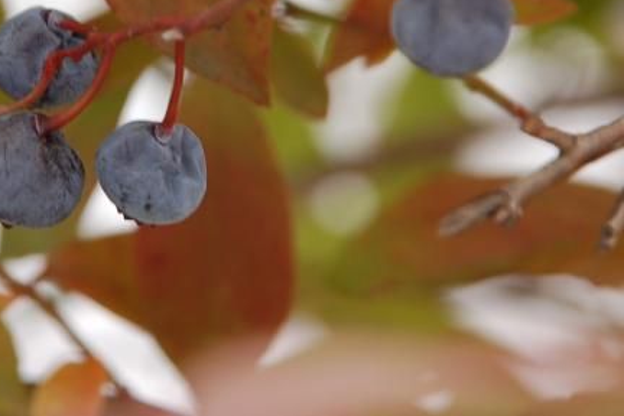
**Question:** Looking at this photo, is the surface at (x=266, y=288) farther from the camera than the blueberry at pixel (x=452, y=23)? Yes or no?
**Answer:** yes

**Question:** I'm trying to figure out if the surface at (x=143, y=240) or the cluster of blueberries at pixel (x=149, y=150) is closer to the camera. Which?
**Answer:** the cluster of blueberries at pixel (x=149, y=150)

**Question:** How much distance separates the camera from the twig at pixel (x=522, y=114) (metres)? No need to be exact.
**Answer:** 0.20 m

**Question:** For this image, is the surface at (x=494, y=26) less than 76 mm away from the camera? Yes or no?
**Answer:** no

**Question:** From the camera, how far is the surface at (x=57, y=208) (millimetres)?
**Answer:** 182 mm

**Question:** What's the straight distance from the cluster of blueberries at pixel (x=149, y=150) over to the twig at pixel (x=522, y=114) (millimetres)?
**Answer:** 36 mm

